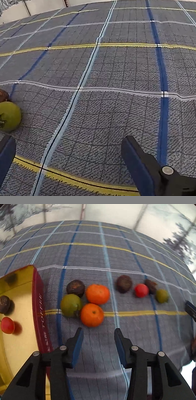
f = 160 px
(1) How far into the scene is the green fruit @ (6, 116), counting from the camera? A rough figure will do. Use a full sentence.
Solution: In camera coordinates, the green fruit @ (6, 116) has a depth of 16 cm.
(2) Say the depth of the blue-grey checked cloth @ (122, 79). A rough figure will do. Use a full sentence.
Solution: The scene depth at the blue-grey checked cloth @ (122, 79) is 20 cm.
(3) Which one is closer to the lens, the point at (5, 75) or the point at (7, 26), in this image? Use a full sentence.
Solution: Of the point at (7, 26) and the point at (5, 75), the one nearer the lens is the point at (5, 75).
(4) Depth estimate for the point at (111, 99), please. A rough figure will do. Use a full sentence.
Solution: The point at (111, 99) appears at a camera distance of 18 cm.
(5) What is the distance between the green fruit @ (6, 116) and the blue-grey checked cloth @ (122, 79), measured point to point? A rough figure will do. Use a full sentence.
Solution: The blue-grey checked cloth @ (122, 79) lies at a distance from the green fruit @ (6, 116) of about 15 cm.
